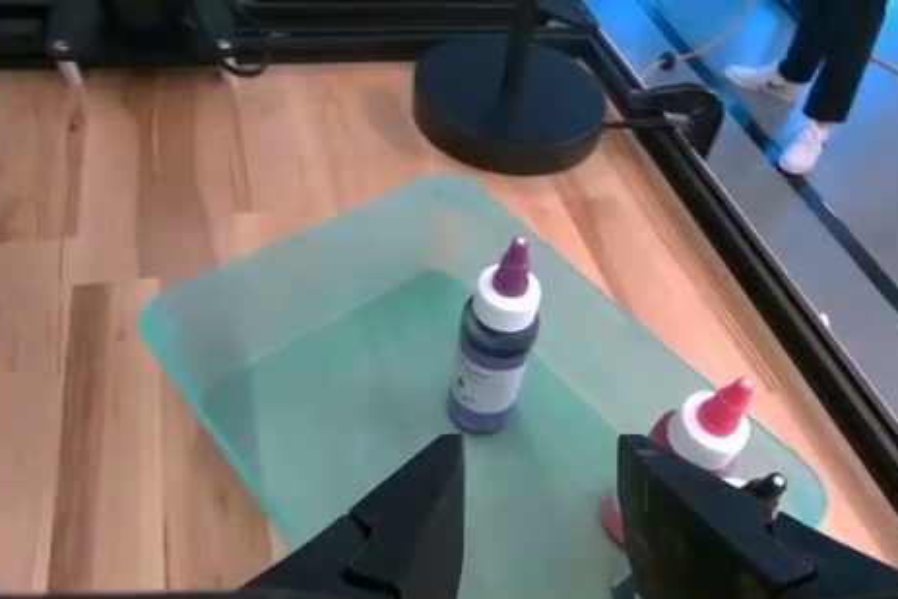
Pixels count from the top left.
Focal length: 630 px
Would you say the red-tipped bottle @ column 708, row 431 is left or right of the gripper?
A. right B. left
-> A. right
How far must the end effector move forward until its tips are level with the purple-tipped bottle @ column 497, row 359?
A. 10.7 in B. 3.7 in C. 6.3 in D. 18.1 in
-> C. 6.3 in
After a 10 in push forward along its pointing axis, is the end effector still shy of the red-tipped bottle @ column 708, row 431?
A. No B. Yes
-> A. No
Sideways adjustment for the purple-tipped bottle @ column 497, row 359 in inches?
-> Left: 0.2 in
